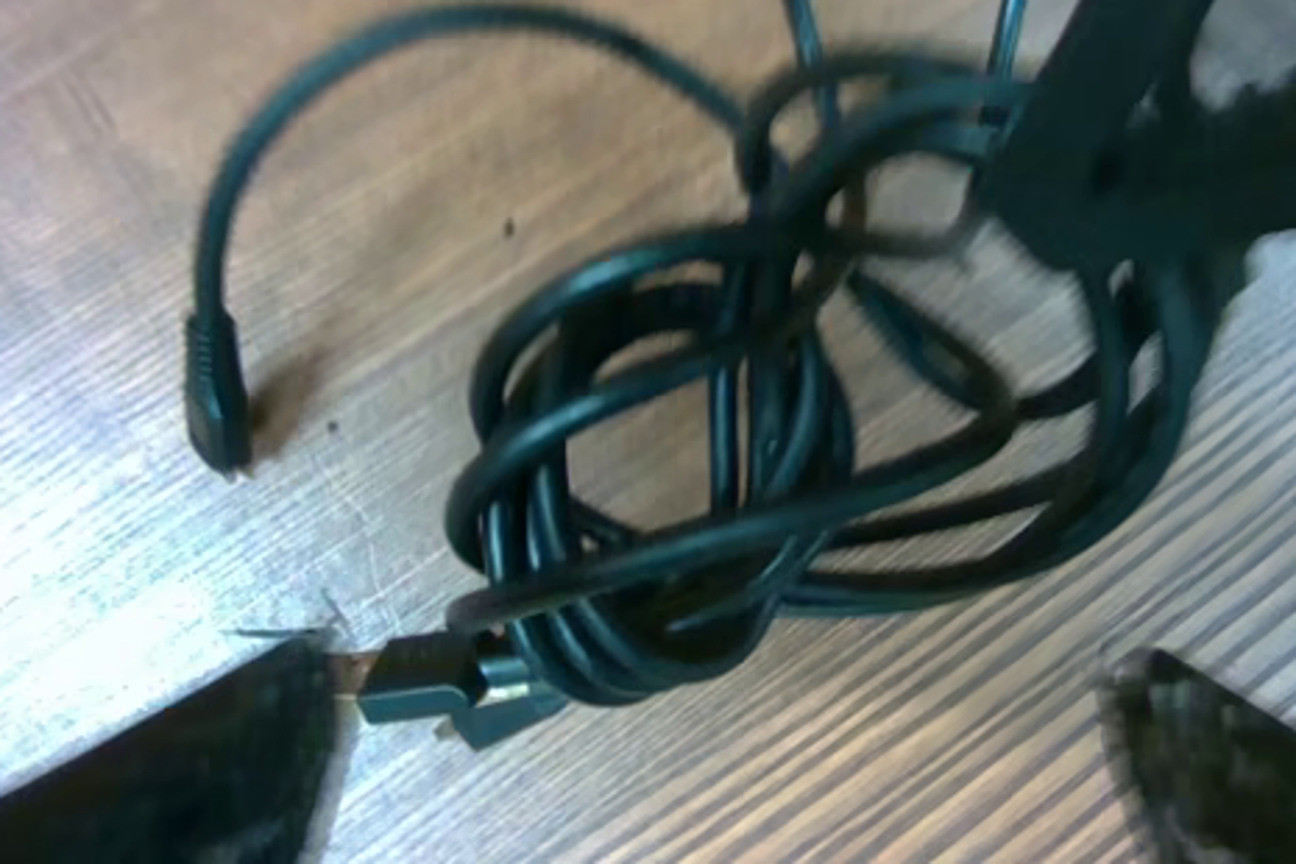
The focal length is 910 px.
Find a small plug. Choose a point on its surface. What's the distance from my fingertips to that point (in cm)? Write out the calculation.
Where the fingertips would meet: pixel (737, 684), depth: about 9.5 cm
Small plug: pixel (216, 363), depth: about 20.0 cm
Ahead = object depth - fingertip depth = 20.0 - 9.5 = 10.5 cm
Right of the fingertips: about -11.7 cm
Down from the fingertips: about -3.4 cm
Total distance = sqrt(ahead^2 + right^2 + down^2) = sqrt(10.5^2 + (-11.7)^2 + (-3.4)^2) = 16.1 cm
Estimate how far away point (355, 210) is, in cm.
22.0
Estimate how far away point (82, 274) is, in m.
0.21
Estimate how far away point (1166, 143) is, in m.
0.10
